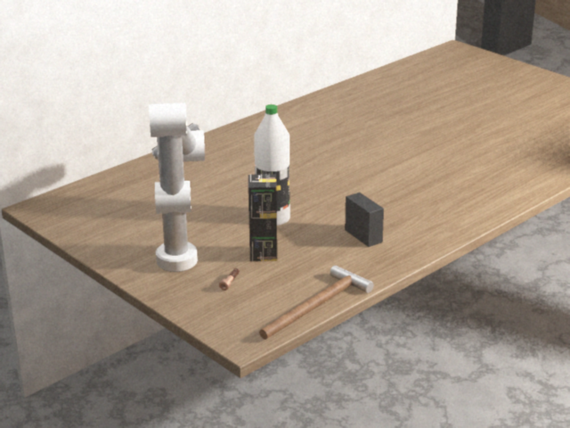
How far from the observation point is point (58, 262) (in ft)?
10.549

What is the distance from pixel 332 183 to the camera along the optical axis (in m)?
3.132

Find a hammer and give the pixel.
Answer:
(318, 300)

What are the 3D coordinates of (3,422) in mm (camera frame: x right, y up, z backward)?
(-790, -583, -3209)

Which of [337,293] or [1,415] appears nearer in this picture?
[337,293]

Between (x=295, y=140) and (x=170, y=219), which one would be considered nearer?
(x=170, y=219)

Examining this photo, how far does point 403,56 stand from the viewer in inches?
155.67

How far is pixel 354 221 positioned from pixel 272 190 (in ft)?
0.906

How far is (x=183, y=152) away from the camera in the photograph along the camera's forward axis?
2.726 metres

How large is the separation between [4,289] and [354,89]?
4.388 feet

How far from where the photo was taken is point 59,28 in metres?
2.944

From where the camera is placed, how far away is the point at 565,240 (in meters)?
4.074

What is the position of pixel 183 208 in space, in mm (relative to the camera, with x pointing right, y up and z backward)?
(-237, 13, -2664)

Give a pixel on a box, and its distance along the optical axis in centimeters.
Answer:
[364, 219], 280.8 centimeters

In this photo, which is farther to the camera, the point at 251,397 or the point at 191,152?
the point at 251,397

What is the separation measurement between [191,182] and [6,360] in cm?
85.3

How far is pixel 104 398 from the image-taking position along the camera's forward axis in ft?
10.830

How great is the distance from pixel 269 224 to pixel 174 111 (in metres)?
0.374

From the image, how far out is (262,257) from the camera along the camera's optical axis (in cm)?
276.7
